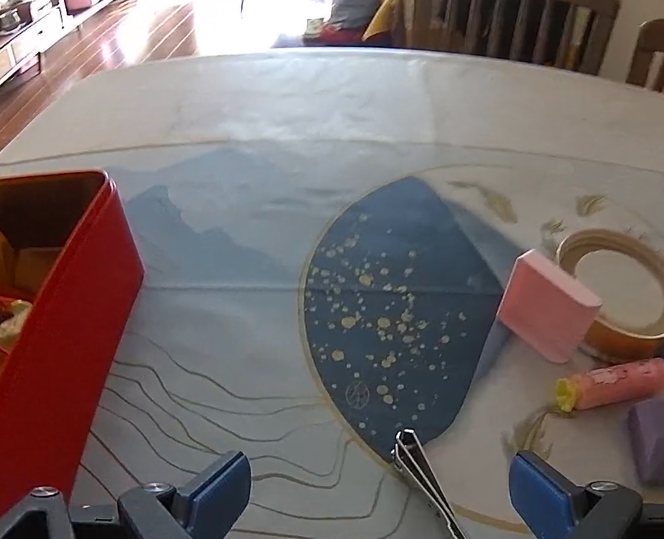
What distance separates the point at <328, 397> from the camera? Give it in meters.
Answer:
0.212
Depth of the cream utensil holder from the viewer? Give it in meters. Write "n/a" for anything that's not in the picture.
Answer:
n/a
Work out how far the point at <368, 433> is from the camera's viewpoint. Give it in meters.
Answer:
0.200
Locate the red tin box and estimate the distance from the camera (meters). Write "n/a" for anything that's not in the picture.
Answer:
<65, 353>, 0.187 metres
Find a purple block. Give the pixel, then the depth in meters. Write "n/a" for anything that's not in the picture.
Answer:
<657, 441>, 0.175 metres
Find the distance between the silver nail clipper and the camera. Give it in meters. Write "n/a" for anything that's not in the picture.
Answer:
0.175
